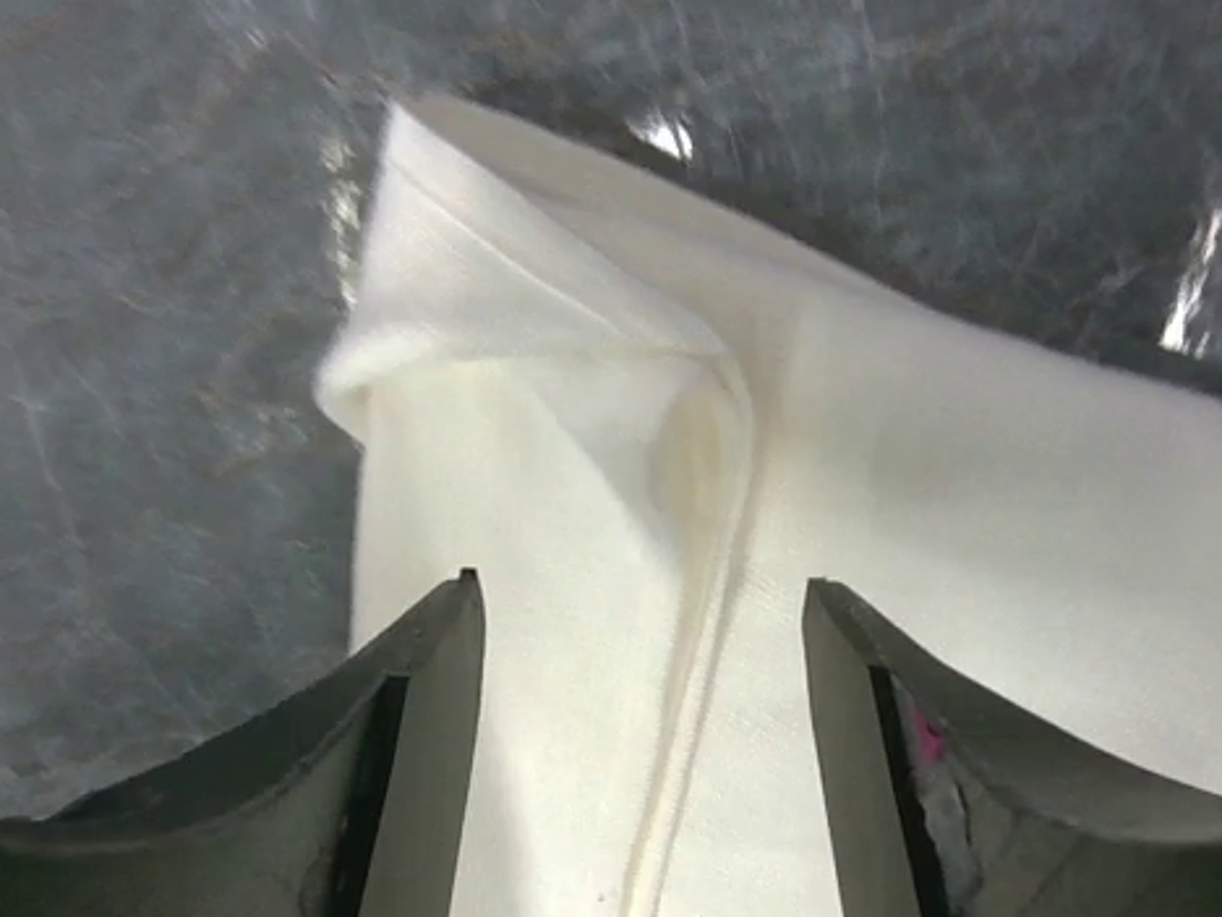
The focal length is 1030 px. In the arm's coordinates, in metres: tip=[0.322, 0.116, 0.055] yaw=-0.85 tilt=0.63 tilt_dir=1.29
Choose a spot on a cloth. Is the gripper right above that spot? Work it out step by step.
Cloth: pixel (617, 395)
Spot straight below the gripper: (724, 509)
Offset right in the image: about -0.018 m
Offset up in the image: about 0.021 m
Image right, in the arm's axes = (cos(yaw), sin(yaw)) = (cos(-0.85), sin(-0.85)) = (0.660, -0.751)
Image up, in the arm's axes = (-sin(yaw), cos(yaw)) = (0.751, 0.660)
Move = offset right * image right + offset up * image up = -0.018 * (0.660, -0.751) + 0.021 * (0.751, 0.660) = (0.004, 0.027) m
Goal = tip + move = (0.322, 0.116) + (0.004, 0.027) = (0.326, 0.143) m
Distance to move = sqrt(0.004^2 + 0.027^2) = 0.027 m
Lined up (within 0.02 m)? 0.027 >= 0.02, so no
